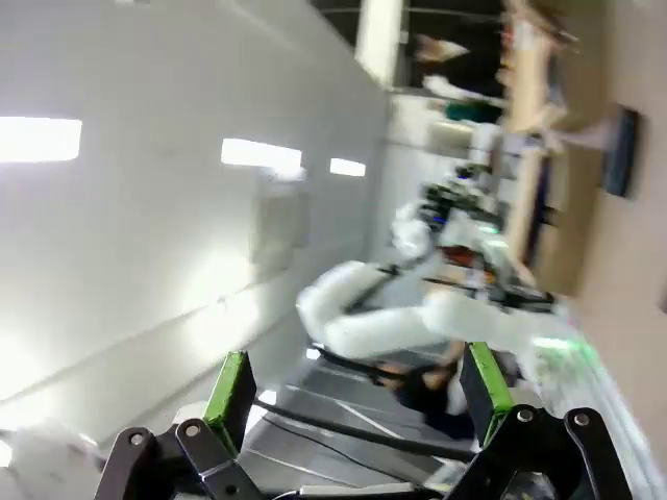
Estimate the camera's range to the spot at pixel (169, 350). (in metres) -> Approximately 2.292 metres.
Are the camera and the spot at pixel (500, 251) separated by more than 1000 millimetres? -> Yep.
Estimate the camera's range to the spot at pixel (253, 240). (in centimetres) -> Approximately 302.0 centimetres.
